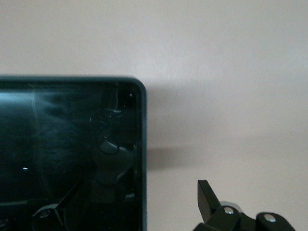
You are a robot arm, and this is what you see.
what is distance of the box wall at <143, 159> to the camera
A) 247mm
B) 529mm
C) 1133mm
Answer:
A) 247mm
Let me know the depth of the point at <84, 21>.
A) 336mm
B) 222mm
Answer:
B) 222mm
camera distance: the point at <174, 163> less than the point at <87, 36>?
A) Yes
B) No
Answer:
B) No
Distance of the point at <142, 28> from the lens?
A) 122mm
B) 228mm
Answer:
B) 228mm
